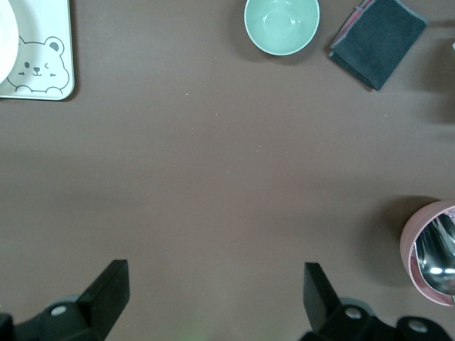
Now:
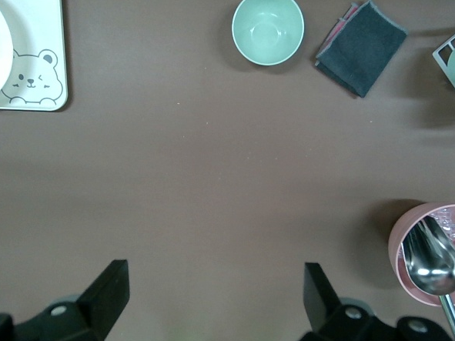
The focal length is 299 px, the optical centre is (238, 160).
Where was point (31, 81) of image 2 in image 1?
[37, 69]
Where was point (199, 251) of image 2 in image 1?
[206, 245]
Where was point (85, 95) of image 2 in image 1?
[92, 84]
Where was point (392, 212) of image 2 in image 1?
[404, 209]
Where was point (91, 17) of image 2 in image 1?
[98, 3]
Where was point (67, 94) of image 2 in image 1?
[73, 83]
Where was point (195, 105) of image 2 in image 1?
[205, 96]
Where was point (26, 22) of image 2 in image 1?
[32, 8]
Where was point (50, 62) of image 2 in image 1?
[56, 50]
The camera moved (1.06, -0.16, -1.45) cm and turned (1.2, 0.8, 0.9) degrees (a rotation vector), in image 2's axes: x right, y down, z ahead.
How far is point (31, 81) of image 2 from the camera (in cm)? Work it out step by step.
In image 1: (37, 69)
Lens distortion: small
With the camera's turn undone = (37, 69) rotated by (-1.2, -0.8, -0.9) degrees = (31, 78)
Shift in y = 78 − 81 = -3 px, too small to triangulate
Depth ≈ 55.3 cm
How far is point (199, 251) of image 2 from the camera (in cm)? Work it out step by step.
In image 1: (206, 245)
Lens distortion: small
With the camera's turn undone = (206, 245) rotated by (-1.2, -0.8, -0.9) degrees = (203, 252)
Shift in x = 203 − 199 = 4 px, too small to triangulate
Depth ≈ 62.0 cm
